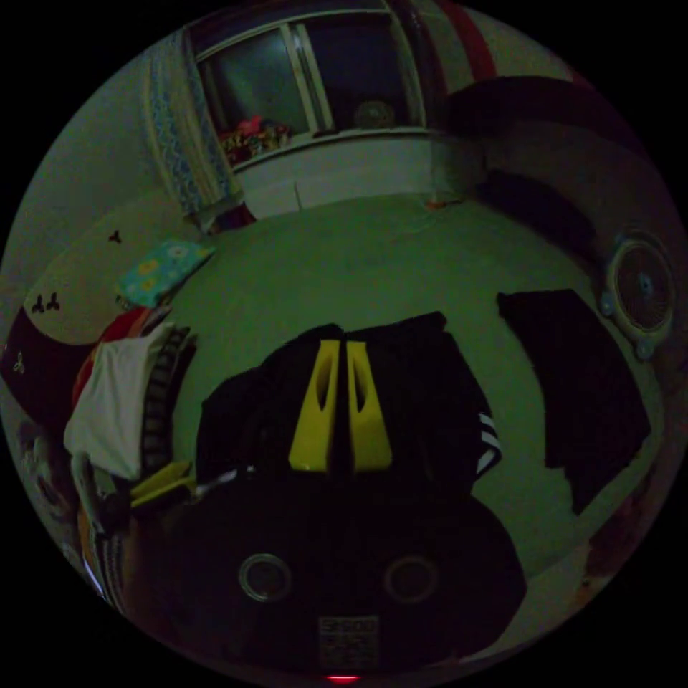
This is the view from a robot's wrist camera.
[request] Please tell me the depth of pixel (226, 230) as seen from the camera.
A. 2288 millimeters
B. 1396 millimeters
C. 852 millimeters
[reply] B
[request] Please tell me the depth of pixel (342, 167) as seen from the camera.
A. 1651 millimeters
B. 1137 millimeters
[reply] B
[request] Please tell me the depth of pixel (201, 307) as seen from the camera.
A. 375 millimeters
B. 670 millimeters
[reply] B
[request] Please tell me the depth of pixel (271, 214) as seen from the camera.
A. 1363 millimeters
B. 873 millimeters
[reply] A
[request] Please tell me the depth of pixel (366, 221) as seen from the camera.
A. 882 millimeters
B. 1273 millimeters
[reply] A
[request] Please tell me the depth of pixel (509, 325) as seen from the camera.
A. 360 millimeters
B. 214 millimeters
[reply] A
[request] What's the range from the camera to pixel (369, 292)?
A. 155 millimeters
B. 513 millimeters
C. 282 millimeters
[reply] B
[request] Estimate the distance that separates pixel (201, 307) and pixel (342, 167).
A. 1375 millimeters
B. 2492 millimeters
[reply] A
